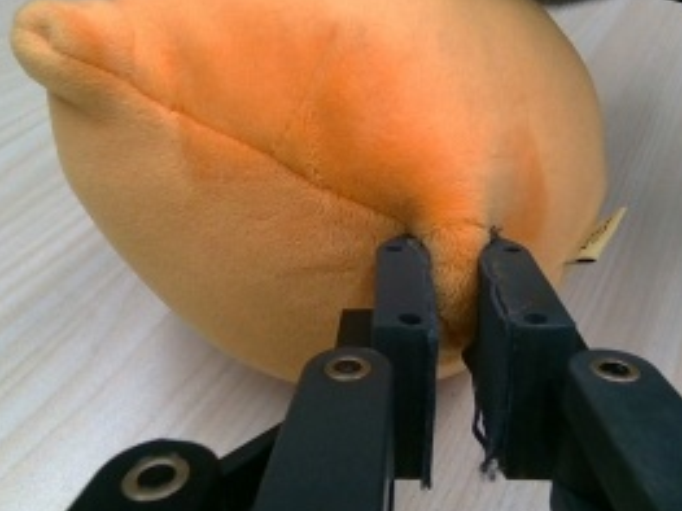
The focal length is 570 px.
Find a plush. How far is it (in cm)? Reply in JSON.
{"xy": [320, 97], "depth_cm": 10.7}
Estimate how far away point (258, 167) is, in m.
0.109
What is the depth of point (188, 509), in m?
0.053
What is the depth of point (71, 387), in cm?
15.8
